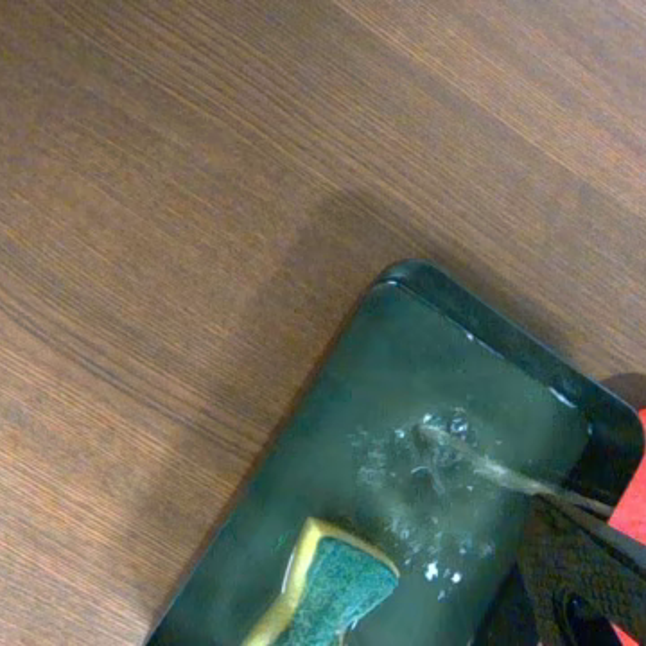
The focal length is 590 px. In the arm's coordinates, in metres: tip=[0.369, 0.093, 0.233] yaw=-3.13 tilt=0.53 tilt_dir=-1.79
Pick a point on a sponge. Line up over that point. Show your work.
Sponge: at (341, 576)
Going straight down, the gripper lands at: (181, 408)
Error right in the image ≈ 0.087 m
Error up in the image ≈ -0.089 m
Image right, in the arm's axes = (cos(yaw), sin(yaw)) = (cos(-3.13), sin(-3.13)) = (-1.000, -0.012)
Image up, in the arm's axes = (-sin(yaw), cos(yaw)) = (0.012, -1.000)
Move = error right × image right + error up × image up = 0.087 × (-1.000, -0.012) + (-0.089) × (0.012, -1.000) = (-0.088, 0.088) m
New position = tip + move = (0.369, 0.093) + (-0.088, 0.088) = (0.281, 0.181) m
Length of the move = √((-0.088)² + 0.088²) = 0.124 m
Lined up already (within 0.02 m)? 0.124 ≥ 0.02, so no
